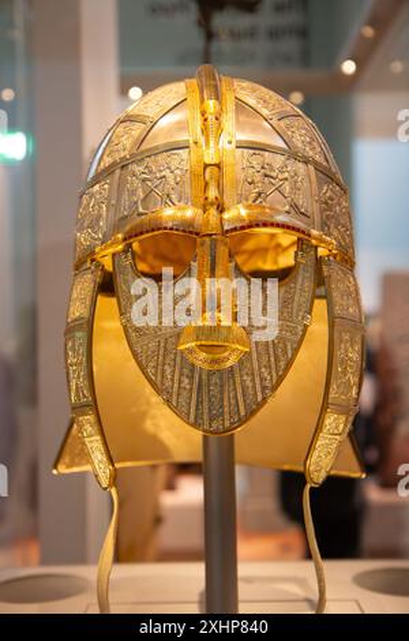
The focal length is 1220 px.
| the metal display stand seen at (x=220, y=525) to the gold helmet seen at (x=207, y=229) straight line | 244 millimeters |
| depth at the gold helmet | 879 millimeters |
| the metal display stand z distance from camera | 965 millimeters |
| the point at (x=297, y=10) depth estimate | 1336 millimeters |
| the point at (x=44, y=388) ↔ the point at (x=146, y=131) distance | 409 millimeters |
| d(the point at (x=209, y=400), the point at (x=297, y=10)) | 594 millimeters |
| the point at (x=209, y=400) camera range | 908 millimeters |
